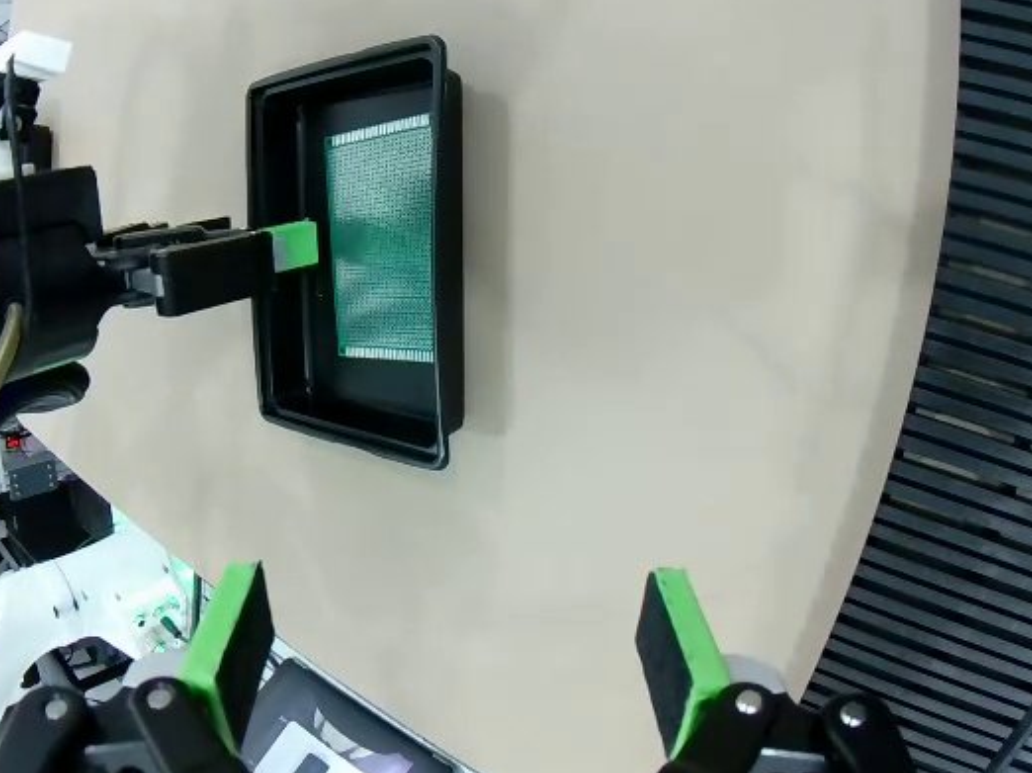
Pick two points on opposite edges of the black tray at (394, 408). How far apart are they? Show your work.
Real size: about 19.0 cm
Edges: (353, 57), (357, 446)
Apparent size = sqrt((357 - 353)^2 + (446 - 57)^2) = 389 px
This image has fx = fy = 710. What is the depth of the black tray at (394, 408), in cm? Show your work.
Depth = focal length * real size / apparent size = 710 * 19.0 / 389 = 34.7 cm
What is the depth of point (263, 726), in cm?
68.3
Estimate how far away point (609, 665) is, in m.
0.314
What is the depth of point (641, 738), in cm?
30.7
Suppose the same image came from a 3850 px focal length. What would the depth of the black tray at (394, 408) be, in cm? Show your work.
Depth = focal length * real size / apparent size = 3850 * 19.0 / 389 = 188.0 cm
